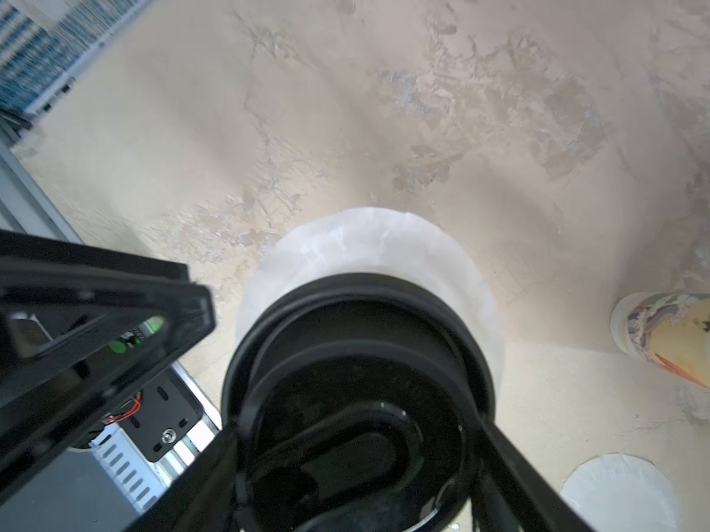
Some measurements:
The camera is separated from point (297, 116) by 323mm.
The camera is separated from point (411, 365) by 79mm.
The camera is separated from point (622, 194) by 302mm.
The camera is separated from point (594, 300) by 302mm.
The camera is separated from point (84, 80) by 337mm.
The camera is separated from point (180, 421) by 321mm.
